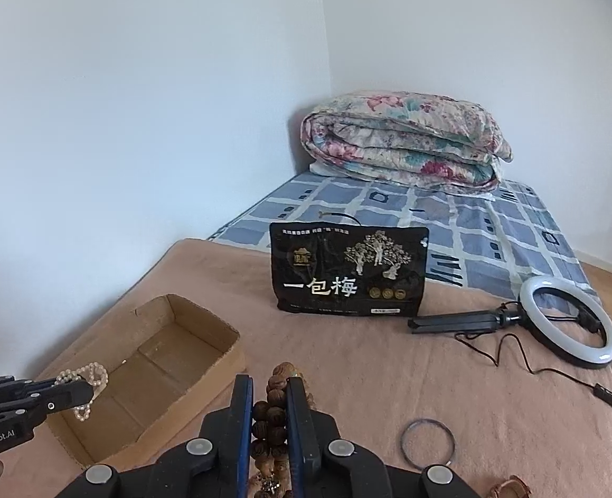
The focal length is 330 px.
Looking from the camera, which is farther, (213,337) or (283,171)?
(283,171)

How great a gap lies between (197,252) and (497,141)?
96.1 centimetres

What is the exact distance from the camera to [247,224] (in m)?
0.84

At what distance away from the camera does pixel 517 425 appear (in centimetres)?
31.0

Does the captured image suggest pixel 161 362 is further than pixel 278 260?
No

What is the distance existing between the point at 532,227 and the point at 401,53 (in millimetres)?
935

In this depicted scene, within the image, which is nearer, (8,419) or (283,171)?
(8,419)

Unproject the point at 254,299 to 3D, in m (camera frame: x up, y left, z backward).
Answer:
(-0.086, 0.088, -0.549)

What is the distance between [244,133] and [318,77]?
650mm

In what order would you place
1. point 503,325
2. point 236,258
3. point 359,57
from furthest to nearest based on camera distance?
point 359,57 > point 236,258 > point 503,325

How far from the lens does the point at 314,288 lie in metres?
0.49

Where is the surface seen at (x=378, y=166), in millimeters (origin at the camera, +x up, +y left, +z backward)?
(294, -261, -1111)

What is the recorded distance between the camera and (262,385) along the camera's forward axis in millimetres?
390

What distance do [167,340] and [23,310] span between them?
0.26m

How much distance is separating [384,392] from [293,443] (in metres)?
0.34

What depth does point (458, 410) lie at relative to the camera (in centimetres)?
34.4

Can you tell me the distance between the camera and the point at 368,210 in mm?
903

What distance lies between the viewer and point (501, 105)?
3.885 feet

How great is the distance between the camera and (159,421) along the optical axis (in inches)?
10.86

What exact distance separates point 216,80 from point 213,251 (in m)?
0.45

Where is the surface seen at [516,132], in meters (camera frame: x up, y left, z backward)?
(0.570, -0.984, -1.210)

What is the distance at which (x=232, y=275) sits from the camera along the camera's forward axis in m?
0.61

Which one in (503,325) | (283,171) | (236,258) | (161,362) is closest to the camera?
(161,362)
